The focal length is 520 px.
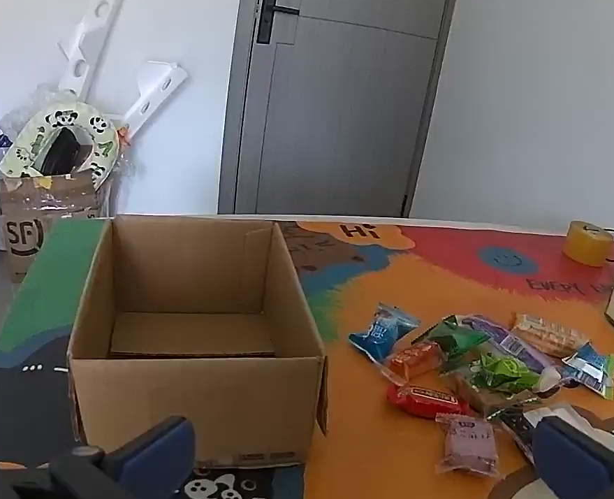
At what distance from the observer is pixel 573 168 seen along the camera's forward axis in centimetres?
130.4

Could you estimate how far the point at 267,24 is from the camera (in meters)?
1.89

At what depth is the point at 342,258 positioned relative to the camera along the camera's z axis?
64.9 centimetres

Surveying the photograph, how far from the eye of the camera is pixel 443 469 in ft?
1.11

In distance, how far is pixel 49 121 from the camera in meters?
1.53

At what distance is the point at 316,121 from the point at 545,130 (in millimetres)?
969

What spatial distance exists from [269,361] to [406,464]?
0.15 m

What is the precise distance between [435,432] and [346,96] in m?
1.87

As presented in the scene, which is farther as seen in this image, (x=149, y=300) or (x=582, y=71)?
(x=582, y=71)

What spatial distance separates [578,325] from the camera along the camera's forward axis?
565mm

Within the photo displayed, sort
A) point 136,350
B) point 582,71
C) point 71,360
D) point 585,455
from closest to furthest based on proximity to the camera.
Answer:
point 585,455 < point 71,360 < point 136,350 < point 582,71

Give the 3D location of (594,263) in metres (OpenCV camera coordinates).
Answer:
(0.459, 0.015, 0.746)

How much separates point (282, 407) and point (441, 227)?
0.56m

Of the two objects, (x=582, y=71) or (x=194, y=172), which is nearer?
(x=582, y=71)

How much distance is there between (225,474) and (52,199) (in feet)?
5.25

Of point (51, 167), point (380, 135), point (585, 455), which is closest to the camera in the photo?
point (585, 455)

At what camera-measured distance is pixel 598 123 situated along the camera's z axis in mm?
1198

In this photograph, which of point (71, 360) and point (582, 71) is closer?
point (71, 360)

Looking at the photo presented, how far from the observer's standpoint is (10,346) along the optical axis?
411mm

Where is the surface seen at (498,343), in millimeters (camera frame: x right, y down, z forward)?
(181, 88, 466)

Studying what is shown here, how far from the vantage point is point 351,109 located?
211.6cm

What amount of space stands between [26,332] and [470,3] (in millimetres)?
1966

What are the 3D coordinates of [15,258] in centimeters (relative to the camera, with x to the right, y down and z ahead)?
(-109.2, 1.2, 173.0)
